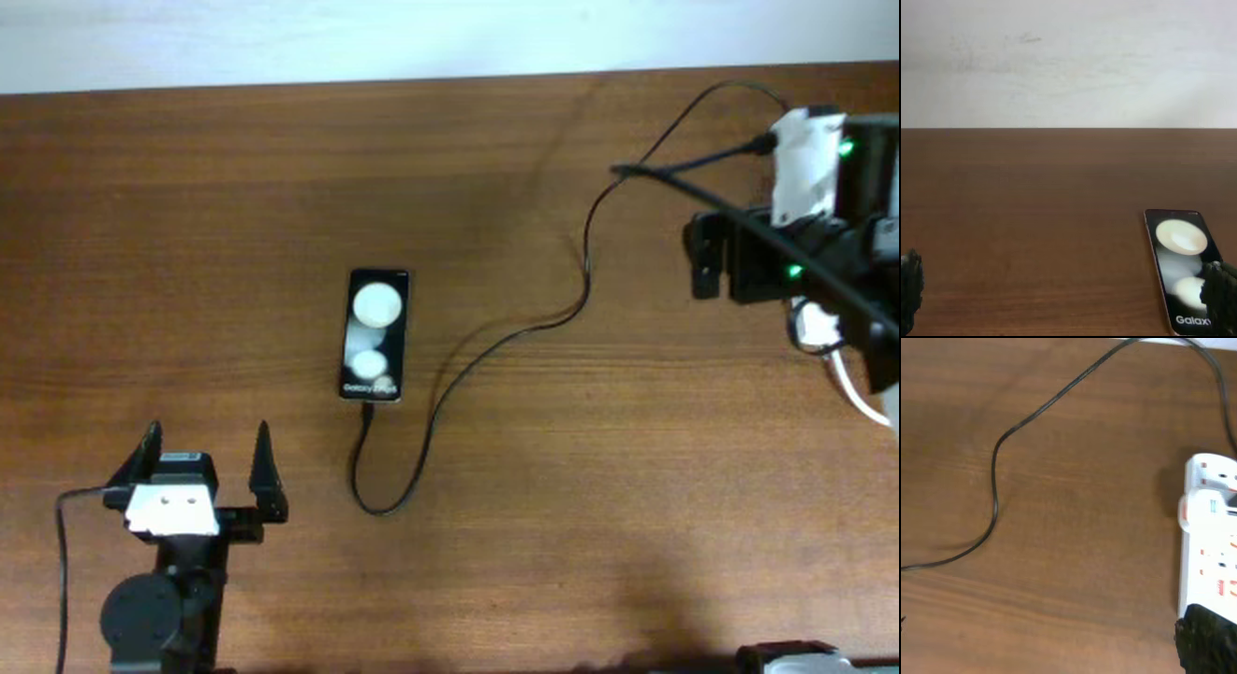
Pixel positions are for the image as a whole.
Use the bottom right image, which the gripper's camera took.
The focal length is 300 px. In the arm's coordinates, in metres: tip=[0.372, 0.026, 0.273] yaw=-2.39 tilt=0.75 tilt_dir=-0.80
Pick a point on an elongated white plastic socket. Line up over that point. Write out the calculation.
Elongated white plastic socket: pixel (1215, 571)
Going straight down, the gripper lands at: (1044, 608)
Error right in the image ~ 0.190 m
Error up in the image ~ 0.039 m
Image right, in the arm's axes = (cos(yaw), sin(yaw)) = (cos(-2.39), sin(-2.39)) = (-0.731, -0.683)
Image up, in the arm's axes = (-sin(yaw), cos(yaw)) = (0.683, -0.731)
Move = error right * image right + error up * image up = 0.190 * (-0.731, -0.683) + 0.039 * (0.683, -0.731) = (-0.112, -0.158) m
Goal = tip + move = (0.372, 0.026) + (-0.112, -0.158) = (0.260, -0.132) m
Length of the move = sqrt((-0.112)**2 + (-0.158)**2) = 0.194 m
Lined up to begin with (within 0.02 m)? 0.194 >= 0.02, so no
